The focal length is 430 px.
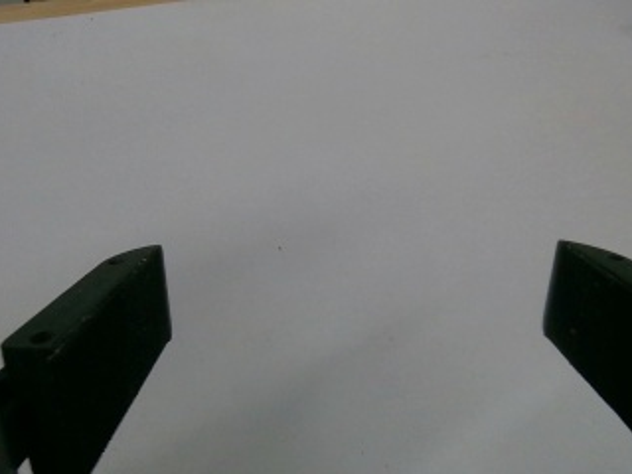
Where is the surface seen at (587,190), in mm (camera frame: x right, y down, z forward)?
(145, -25, 228)

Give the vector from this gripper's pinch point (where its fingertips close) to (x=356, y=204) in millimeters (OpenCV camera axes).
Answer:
(11, -23, 96)

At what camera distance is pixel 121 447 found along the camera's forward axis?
132mm

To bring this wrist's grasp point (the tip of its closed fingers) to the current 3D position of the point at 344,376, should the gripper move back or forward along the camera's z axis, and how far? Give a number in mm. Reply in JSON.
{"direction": "forward", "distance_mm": 38}

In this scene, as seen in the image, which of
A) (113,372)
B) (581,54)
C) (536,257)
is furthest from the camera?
(581,54)

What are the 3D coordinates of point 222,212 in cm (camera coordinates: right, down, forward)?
(-4.4, -1.2, 20.1)

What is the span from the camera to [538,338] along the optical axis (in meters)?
0.167

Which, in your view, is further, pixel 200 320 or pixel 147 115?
pixel 147 115

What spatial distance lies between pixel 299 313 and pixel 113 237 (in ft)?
0.292

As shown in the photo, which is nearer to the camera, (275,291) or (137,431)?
(137,431)

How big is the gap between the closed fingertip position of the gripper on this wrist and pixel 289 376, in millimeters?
59

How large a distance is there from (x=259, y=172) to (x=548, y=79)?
0.227 meters

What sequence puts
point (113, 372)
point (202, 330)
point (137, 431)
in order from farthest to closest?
1. point (202, 330)
2. point (137, 431)
3. point (113, 372)

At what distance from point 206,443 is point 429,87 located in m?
0.251

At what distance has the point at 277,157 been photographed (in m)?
0.230

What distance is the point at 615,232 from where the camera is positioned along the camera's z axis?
20.9cm

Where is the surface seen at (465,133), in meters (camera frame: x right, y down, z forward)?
(0.089, -0.062, 0.256)

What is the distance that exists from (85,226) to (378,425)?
14.8 cm

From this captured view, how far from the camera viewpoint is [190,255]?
18.3 cm

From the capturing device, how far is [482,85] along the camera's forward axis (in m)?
0.295

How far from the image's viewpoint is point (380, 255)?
0.189 meters

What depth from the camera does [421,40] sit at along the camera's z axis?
1.100ft

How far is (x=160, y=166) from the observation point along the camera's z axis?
0.719ft

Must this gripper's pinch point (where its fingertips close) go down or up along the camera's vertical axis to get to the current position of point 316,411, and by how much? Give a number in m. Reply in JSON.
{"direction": "down", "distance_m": 0.051}

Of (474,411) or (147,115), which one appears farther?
(147,115)

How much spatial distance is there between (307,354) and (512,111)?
0.215m

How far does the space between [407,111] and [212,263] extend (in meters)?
0.160
